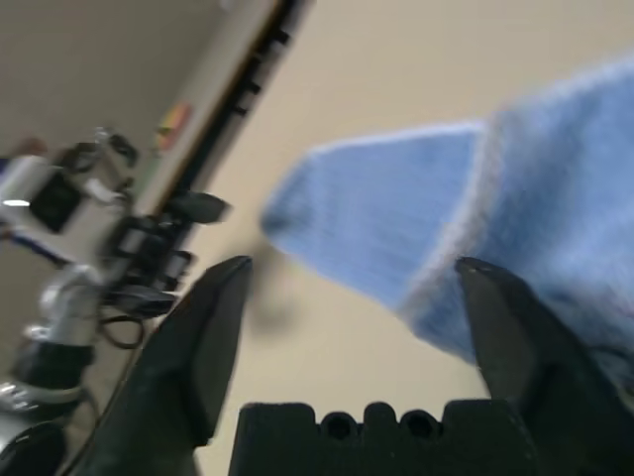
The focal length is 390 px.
How far from the camera would you say point <596, 427> is?
a: 1.5 cm
b: 3.1 cm
c: 6.5 cm
d: 13.5 cm
=> c: 6.5 cm
Ranking point <580, 75> and point <538, 247> by distance from the camera, which comes out farther?
a: point <538, 247>
b: point <580, 75>
=> b: point <580, 75>
Depth of point <458, 141> from the viewer?
a: 13.5 cm
b: 23.0 cm
=> b: 23.0 cm
Estimate how far point <458, 141> lies from point <54, 364> in the physical scene.
a: 18.7 cm
b: 36.8 cm
=> b: 36.8 cm
Calculate the distance from point <523, 237> to point <580, 75>.
a: 14.2 cm
b: 20.1 cm
c: 10.0 cm
=> c: 10.0 cm
Give me the direct distance from point <538, 247> to point <596, 427>.
a: 5.2 cm
b: 9.7 cm
=> b: 9.7 cm
Depth to point <54, 364>, please.
a: 51.0 cm
b: 33.9 cm
=> b: 33.9 cm
